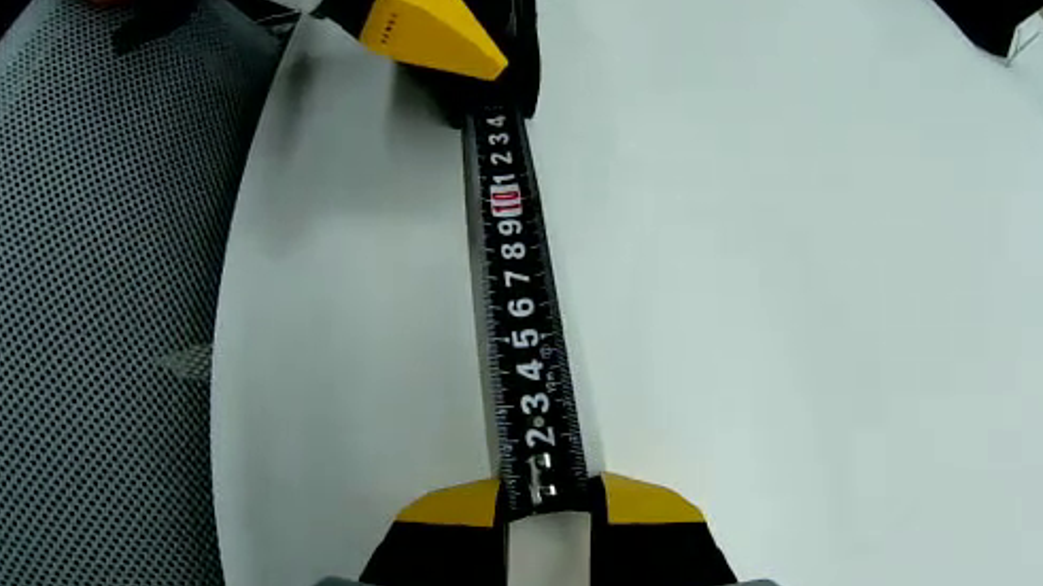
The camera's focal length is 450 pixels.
Q1. What's the actual width across the tape measure @ (542, 474) in inches? Digits only.
A1. 0.9

